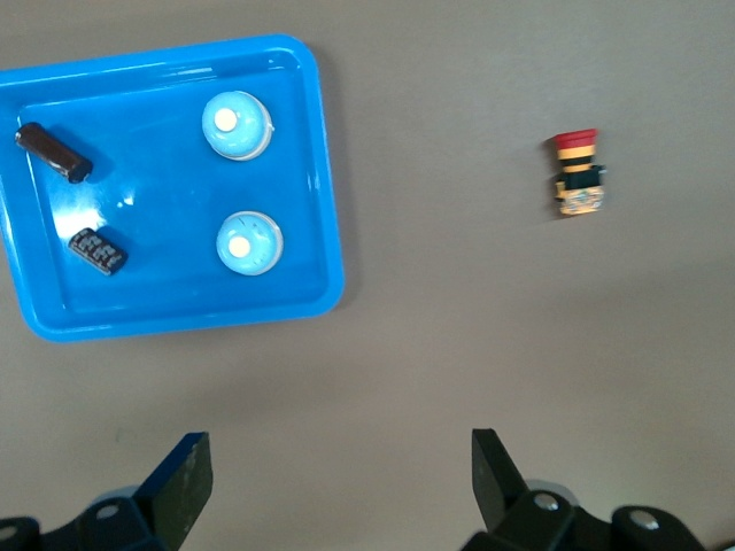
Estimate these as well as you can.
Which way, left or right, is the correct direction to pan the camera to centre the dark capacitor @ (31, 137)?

left

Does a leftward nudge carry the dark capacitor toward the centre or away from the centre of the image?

away from the centre

